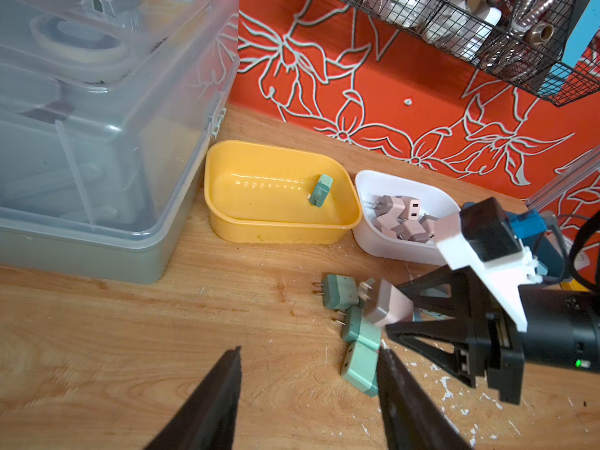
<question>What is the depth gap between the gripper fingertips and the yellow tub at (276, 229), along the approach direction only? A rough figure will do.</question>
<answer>25 centimeters.</answer>
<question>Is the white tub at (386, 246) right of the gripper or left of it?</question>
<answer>Right.</answer>
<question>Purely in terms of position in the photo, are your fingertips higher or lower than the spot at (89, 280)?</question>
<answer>Lower.</answer>
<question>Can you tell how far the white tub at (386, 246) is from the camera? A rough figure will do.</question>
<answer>41 centimeters.</answer>
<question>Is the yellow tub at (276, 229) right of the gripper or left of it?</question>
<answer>Left.</answer>
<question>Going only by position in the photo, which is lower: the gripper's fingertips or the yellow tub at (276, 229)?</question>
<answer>The gripper's fingertips.</answer>
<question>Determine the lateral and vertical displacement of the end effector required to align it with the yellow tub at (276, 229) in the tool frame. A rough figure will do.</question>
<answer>Left: 4 centimeters; down: 8 centimeters.</answer>
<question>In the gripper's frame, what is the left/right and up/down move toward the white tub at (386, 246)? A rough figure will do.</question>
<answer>Right: 13 centimeters; down: 14 centimeters.</answer>
